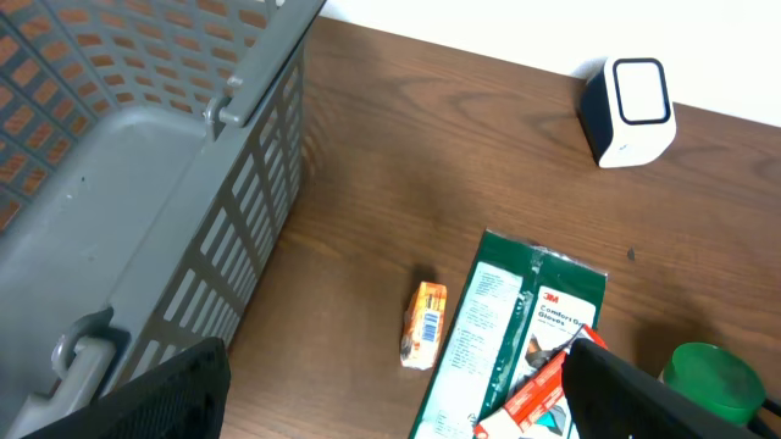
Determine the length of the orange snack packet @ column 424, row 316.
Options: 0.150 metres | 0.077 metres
0.077 metres

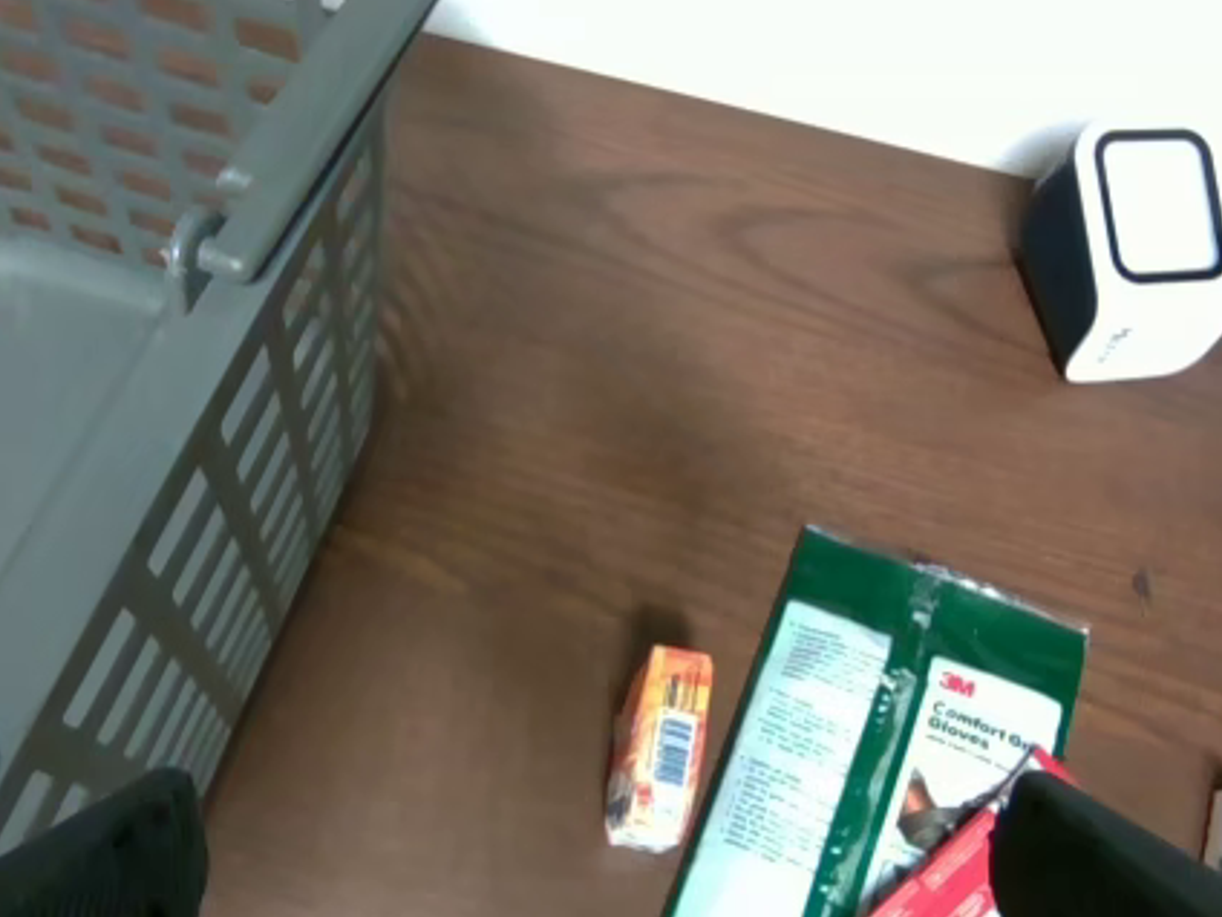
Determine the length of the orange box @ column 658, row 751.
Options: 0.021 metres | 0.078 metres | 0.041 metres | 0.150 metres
0.078 metres

